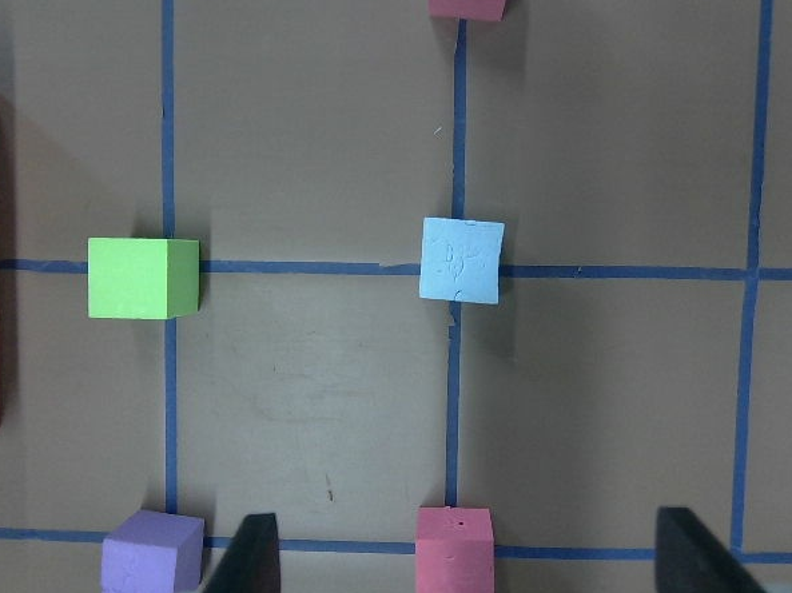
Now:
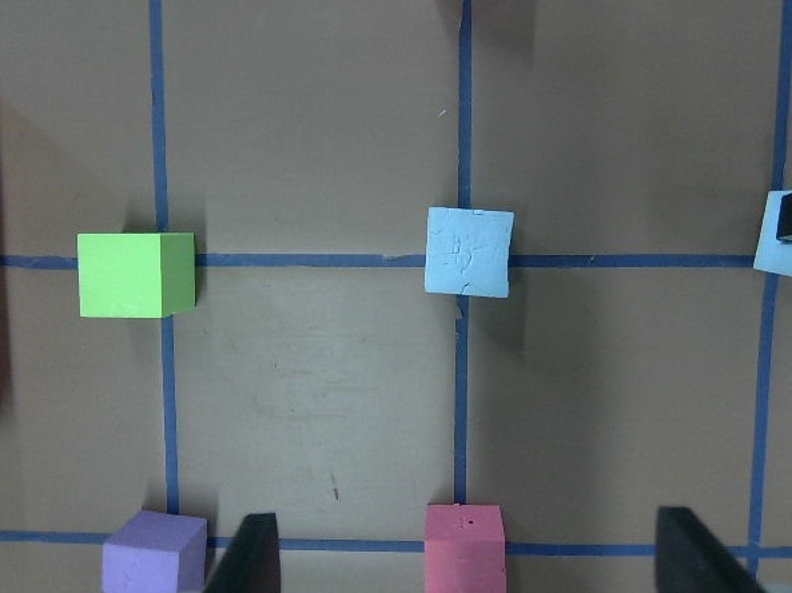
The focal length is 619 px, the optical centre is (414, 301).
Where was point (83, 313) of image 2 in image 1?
[91, 314]
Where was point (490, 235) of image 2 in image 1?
[482, 245]
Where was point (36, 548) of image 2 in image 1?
[36, 545]
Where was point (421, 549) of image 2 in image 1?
[412, 550]
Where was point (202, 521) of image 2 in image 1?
[199, 521]
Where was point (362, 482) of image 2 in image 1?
[356, 484]
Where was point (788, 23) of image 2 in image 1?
[765, 50]
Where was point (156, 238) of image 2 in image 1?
[164, 243]
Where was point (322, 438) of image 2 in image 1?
[318, 440]
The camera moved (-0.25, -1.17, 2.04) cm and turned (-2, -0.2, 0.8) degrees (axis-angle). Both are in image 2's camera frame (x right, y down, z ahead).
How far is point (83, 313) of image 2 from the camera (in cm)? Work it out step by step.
Same point in image 1: (91, 314)
Lens distortion: small
Corrected for the turn = (91, 314) rotated by (2, 0.2, -0.8) degrees = (94, 297)
Shift in y = 297 - 313 = -16 px
Pixels from centre = 297 - 301 = -4 px
Depth = (focal length * move down - pixels from centre * move ahead) / shift = (619 * (-1.17) - (-4) * 2.04) / (-16) = (-724.23 - (-8.16)) / (-16) = -716.07 / (-16) = 44.8 cm
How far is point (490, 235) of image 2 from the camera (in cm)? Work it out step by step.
Same point in image 1: (482, 245)
Lens distortion: small
Corrected for the turn = (482, 245) rotated by (2, 0.2, -0.8) degrees = (484, 222)
Shift in y = 222 - 235 = -13 px
Pixels from centre = 222 - 301 = -79 px
Depth = (focal length * move down - pixels from centre * move ahead) / shift = (619 * (-1.17) - (-79) * 2.04) / (-13) = (-724.23 - (-161.16)) / (-13) = -563.07 / (-13) = 43.3 cm
